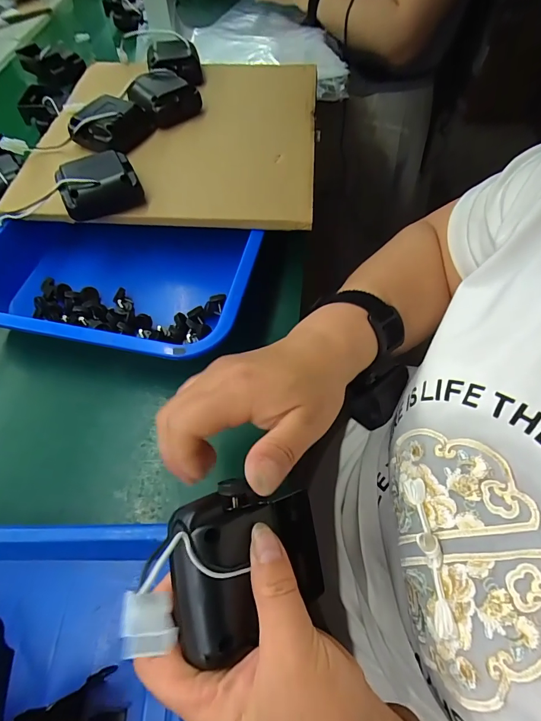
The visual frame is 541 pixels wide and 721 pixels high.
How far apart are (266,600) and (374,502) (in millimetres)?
150

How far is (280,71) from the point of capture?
0.510m

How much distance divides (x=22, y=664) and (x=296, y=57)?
2.953 ft

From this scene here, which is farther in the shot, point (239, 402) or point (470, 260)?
point (470, 260)

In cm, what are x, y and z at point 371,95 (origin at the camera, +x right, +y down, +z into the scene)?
(21.7, -56.9, 81.5)

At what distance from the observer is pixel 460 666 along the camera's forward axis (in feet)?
0.606

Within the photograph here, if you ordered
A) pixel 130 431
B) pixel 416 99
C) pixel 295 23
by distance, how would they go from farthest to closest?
pixel 416 99
pixel 295 23
pixel 130 431

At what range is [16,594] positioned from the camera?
0.253 m

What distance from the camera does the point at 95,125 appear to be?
1.298 feet

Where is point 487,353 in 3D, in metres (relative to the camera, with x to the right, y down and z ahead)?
(0.123, -0.004, 0.215)

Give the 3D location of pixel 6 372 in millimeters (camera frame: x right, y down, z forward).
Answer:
(-241, 11, 346)

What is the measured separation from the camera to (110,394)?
0.333 meters

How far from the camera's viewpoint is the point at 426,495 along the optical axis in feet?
0.728

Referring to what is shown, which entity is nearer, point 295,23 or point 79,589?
point 79,589

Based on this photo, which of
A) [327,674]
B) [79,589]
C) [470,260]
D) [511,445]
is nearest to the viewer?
[327,674]

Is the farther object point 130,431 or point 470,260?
point 130,431

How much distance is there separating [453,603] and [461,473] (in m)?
0.065

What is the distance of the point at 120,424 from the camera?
31.6 cm

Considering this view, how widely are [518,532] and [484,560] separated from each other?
0.88 inches

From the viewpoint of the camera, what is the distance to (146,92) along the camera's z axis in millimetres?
437

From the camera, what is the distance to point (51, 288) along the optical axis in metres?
0.374

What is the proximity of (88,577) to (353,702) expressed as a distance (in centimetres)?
18.5

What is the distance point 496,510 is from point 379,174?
95.7 centimetres
